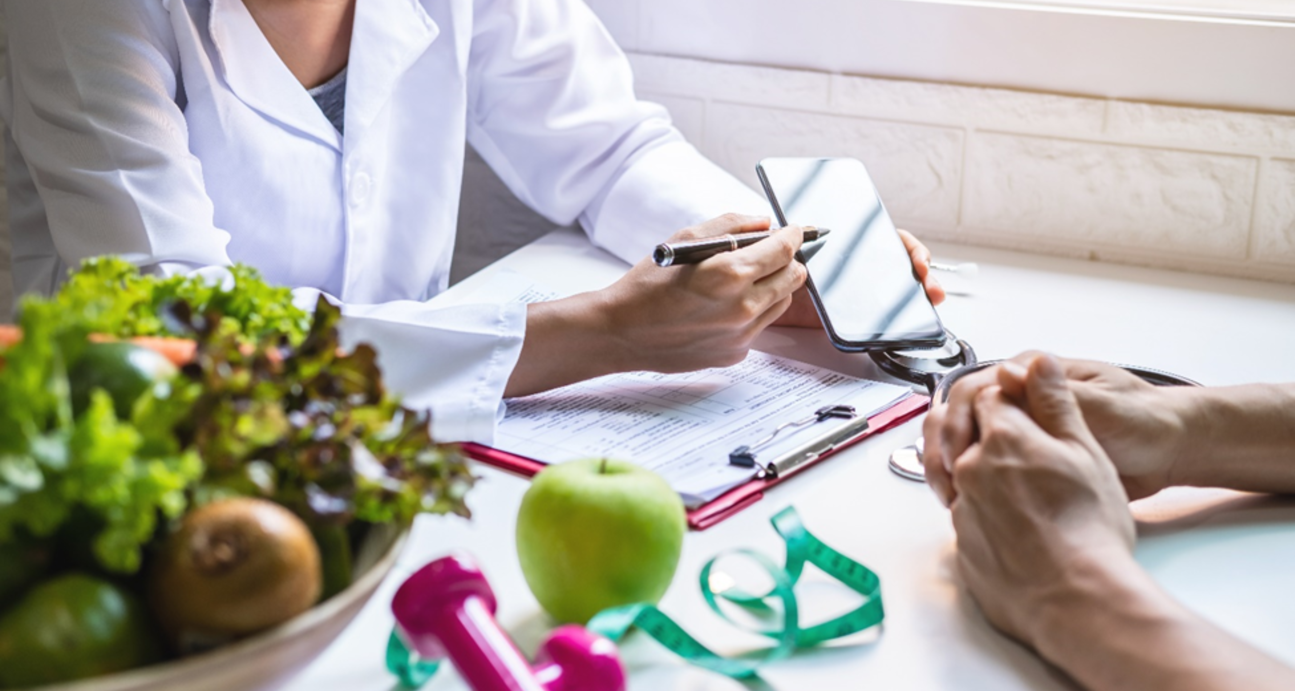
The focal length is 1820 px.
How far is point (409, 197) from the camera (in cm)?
125.8
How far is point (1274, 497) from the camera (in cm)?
91.1
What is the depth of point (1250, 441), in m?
0.893
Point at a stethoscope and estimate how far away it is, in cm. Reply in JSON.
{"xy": [956, 368], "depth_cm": 101.1}
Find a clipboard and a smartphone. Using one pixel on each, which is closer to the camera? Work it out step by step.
Clipboard: at (738, 491), depth: about 90.5 cm
Smartphone: at (851, 254), depth: about 111.3 cm
Depths: 90.5 < 111.3
Closer: clipboard
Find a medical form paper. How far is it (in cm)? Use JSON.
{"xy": [685, 417], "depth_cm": 99.2}
